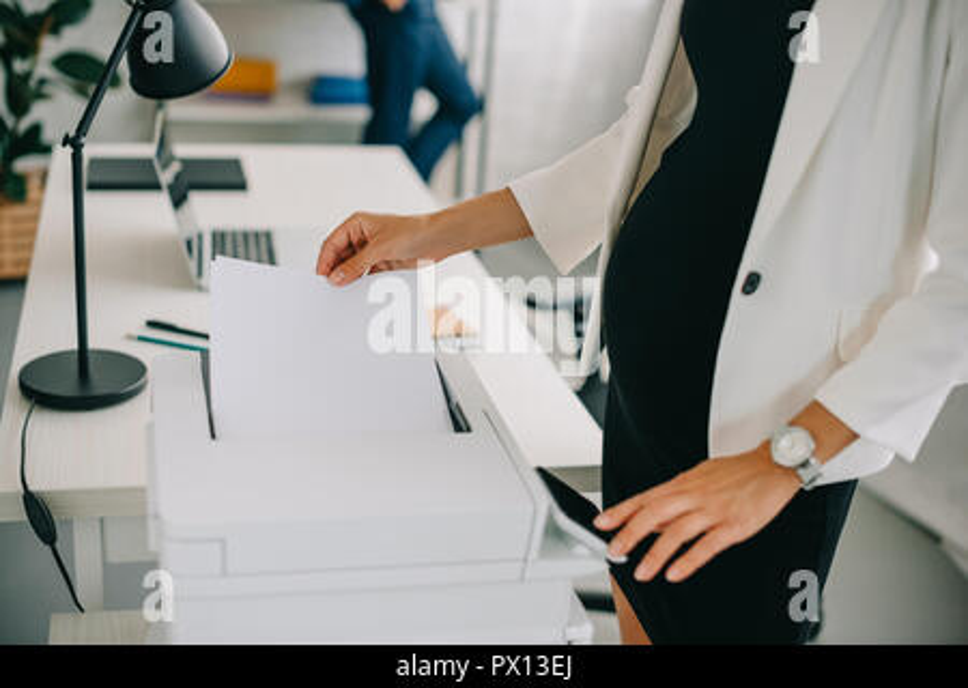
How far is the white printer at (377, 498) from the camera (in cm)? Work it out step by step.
Edge pixels: (159, 561), (603, 564)
True span ≈ 29.9 cm
Apparent span = sqrt((603 - 159)^2 + (564 - 561)^2) = 444 px
Focal length ≈ 1020 px
Distance from the camera = focal length * true span / apparent span = 1020 * 29.9 / 444 = 68.7 cm
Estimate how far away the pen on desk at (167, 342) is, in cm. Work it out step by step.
Edge pixels: (127, 336), (206, 349)
True span ≈ 11.4 cm
Apparent span = sqrt((206 - 127)^2 + (349 - 336)^2) = 80 px
Distance from the camera = focal length * true span / apparent span = 1020 * 11.4 / 80 = 145.3 cm
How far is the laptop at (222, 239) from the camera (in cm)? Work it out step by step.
Edge pixels: (160, 101), (215, 258)
True span ≈ 27.7 cm
Apparent span = sqrt((215 - 160)^2 + (258 - 101)^2) = 166 px
Distance from the camera = focal length * true span / apparent span = 1020 * 27.7 / 166 = 170.2 cm
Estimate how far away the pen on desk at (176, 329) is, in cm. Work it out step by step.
Edge pixels: (145, 322), (209, 335)
True span ≈ 9.6 cm
Apparent span = sqrt((209 - 145)^2 + (335 - 322)^2) = 65 px
Distance from the camera = focal length * true span / apparent span = 1020 * 9.6 / 65 = 150.6 cm
